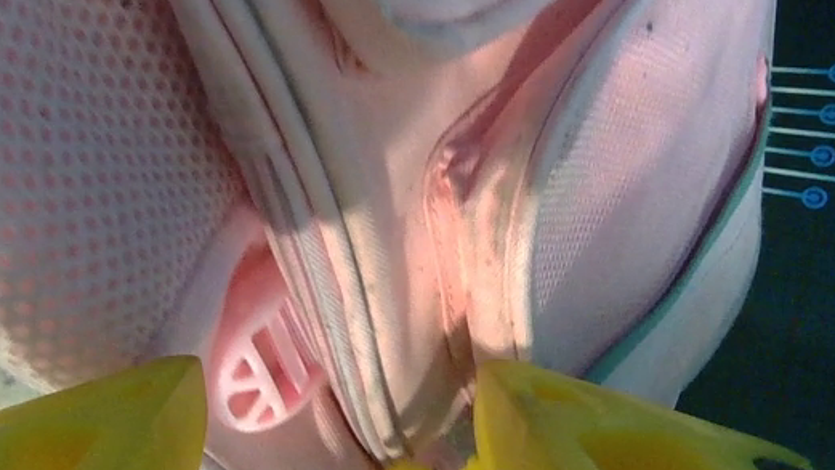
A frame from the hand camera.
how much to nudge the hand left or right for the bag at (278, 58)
Left 1.0 cm

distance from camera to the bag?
9.8 cm

